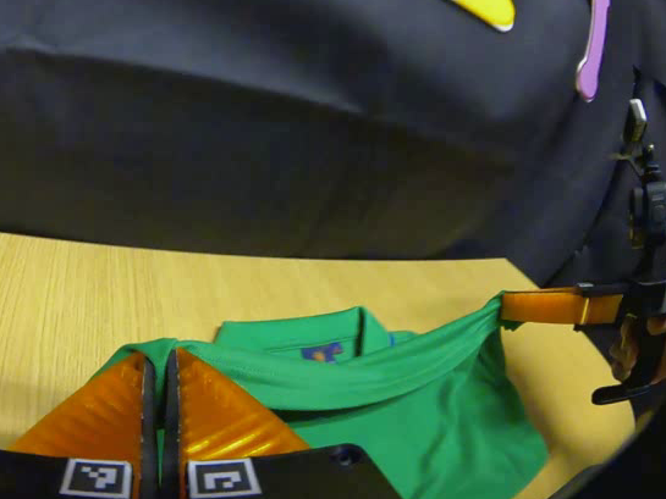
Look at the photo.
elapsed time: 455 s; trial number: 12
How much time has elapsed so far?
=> The elapsed time is 455 s.
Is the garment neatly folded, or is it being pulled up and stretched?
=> pulled up and stretched
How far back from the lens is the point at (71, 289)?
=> About 22.3 cm from the camera.
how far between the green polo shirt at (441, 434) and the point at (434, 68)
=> About 34.7 cm.
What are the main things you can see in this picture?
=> a garment, a wooden tabletop, dark fabric, gripper fingers
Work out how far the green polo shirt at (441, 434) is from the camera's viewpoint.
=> The green polo shirt at (441, 434) sits about 25.6 cm away.
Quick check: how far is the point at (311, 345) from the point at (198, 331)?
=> Somewhere around 8.9 cm.
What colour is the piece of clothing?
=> green
